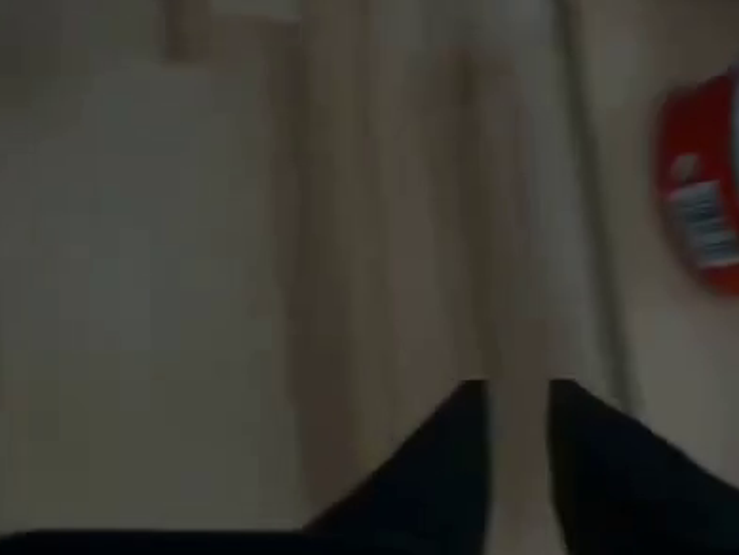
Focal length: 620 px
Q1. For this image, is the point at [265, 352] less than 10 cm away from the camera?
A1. no

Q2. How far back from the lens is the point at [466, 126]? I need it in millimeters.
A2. 345

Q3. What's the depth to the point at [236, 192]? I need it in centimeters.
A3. 29.2

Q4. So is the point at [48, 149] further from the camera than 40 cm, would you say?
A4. no

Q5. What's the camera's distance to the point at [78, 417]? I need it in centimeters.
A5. 25.7

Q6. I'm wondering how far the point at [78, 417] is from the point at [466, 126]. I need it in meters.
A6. 0.235

